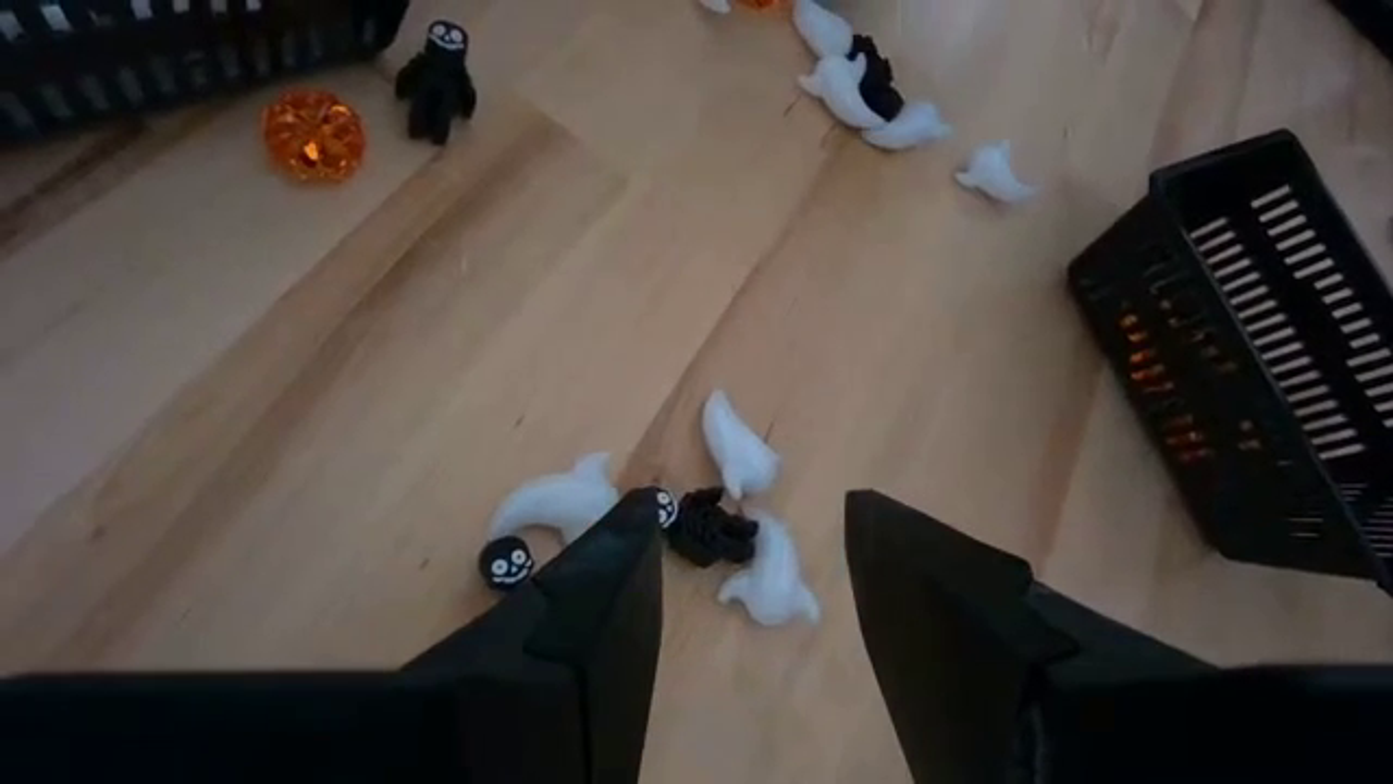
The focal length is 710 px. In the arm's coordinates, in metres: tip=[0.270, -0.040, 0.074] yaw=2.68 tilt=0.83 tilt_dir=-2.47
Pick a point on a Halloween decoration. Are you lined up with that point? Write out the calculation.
Halloween decoration: pixel (432, 79)
Going straight down, the gripper lands at: (607, 583)
Error right in the image ≈ -0.061 m
Error up in the image ≈ 0.129 m
Image right, in the arm's axes = (cos(yaw), sin(yaw)) = (cos(2.68), sin(2.68)) = (-0.895, 0.445)
Image up, in the arm's axes = (-sin(yaw), cos(yaw)) = (-0.445, -0.895)
Move = error right · image right + error up · image up = -0.061 · (-0.895, 0.445) + 0.129 · (-0.445, -0.895) = (-0.003, -0.143) m
Target = tip + move = (0.270, -0.040) + (-0.003, -0.143) = (0.267, -0.183) m
Distance to move = √((-0.003)² + (-0.143)²) = 0.143 m
Lined up (within 0.02 m)? 0.143 ≥ 0.02, so no
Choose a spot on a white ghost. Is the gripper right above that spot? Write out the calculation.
White ghost: pixel (569, 499)
Going straight down, the gripper lands at: (607, 583)
Error right in the image ≈ -0.013 m
Error up in the image ≈ 0.018 m
Image right, in the arm's axes = (cos(yaw), sin(yaw)) = (cos(2.68), sin(2.68)) = (-0.895, 0.445)
Image up, in the arm's axes = (-sin(yaw), cos(yaw)) = (-0.445, -0.895)
Move = error right · image right + error up · image up = -0.013 · (-0.895, 0.445) + 0.018 · (-0.445, -0.895) = (0.004, -0.022) m
Target = tip + move = (0.270, -0.040) + (0.004, -0.022) = (0.274, -0.062) m
Distance to move = √(0.004² + (-0.022)²) = 0.022 m
Lined up (within 0.02 m)? 0.022 ≥ 0.02, so no
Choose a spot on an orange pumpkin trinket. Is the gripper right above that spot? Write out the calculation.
Orange pumpkin trinket: pixel (312, 127)
Going straight down, the gripper lands at: (607, 583)
Error right in the image ≈ -0.086 m
Error up in the image ≈ 0.106 m
Image right, in the arm's axes = (cos(yaw), sin(yaw)) = (cos(2.68), sin(2.68)) = (-0.895, 0.445)
Image up, in the arm's axes = (-sin(yaw), cos(yaw)) = (-0.445, -0.895)
Move = error right · image right + error up · image up = -0.086 · (-0.895, 0.445) + 0.106 · (-0.445, -0.895) = (0.030, -0.133) m
Target = tip + move = (0.270, -0.040) + (0.030, -0.133) = (0.300, -0.173) m
Distance to move = √(0.030² + (-0.133)²) = 0.136 m
Lined up (within 0.02 m)? 0.136 ≥ 0.02, so no
